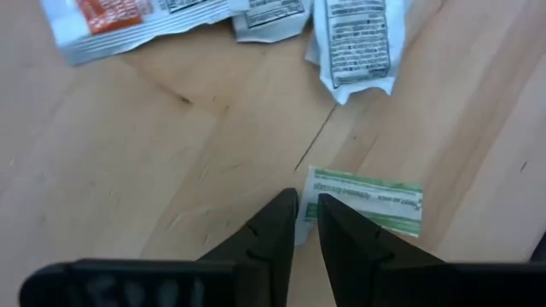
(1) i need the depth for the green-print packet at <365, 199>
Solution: 10.7 centimeters
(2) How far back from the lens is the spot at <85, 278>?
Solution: 3.5 centimeters
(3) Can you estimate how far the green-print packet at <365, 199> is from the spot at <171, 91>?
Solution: 7.9 centimeters
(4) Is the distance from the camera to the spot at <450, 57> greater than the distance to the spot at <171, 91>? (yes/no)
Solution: Yes
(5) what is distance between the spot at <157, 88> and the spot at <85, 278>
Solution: 6.0 centimeters
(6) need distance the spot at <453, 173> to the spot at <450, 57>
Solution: 4.7 centimeters
